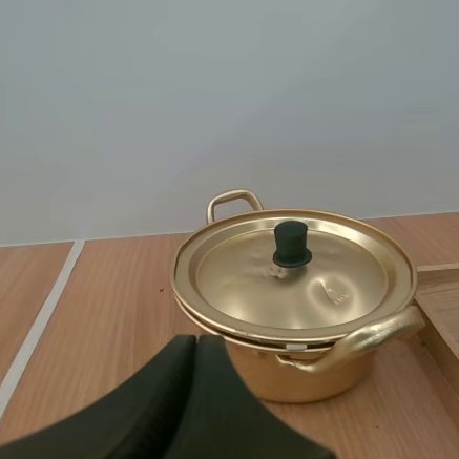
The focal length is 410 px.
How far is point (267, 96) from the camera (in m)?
0.422
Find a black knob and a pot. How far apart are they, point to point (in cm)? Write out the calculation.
Black knob: pixel (292, 254), depth ≈ 27.8 cm
Pot: pixel (304, 289), depth ≈ 26.1 cm
Difference in the image plane ≈ 2.3 cm
Depth difference = 27.8 − 26.1 = 1.7 cm
Straight-line distance = √(difference in the image plane² + depth difference²) = √(2.3² + 1.7²) = 2.9 cm
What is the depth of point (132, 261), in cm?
44.2
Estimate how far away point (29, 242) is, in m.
0.483
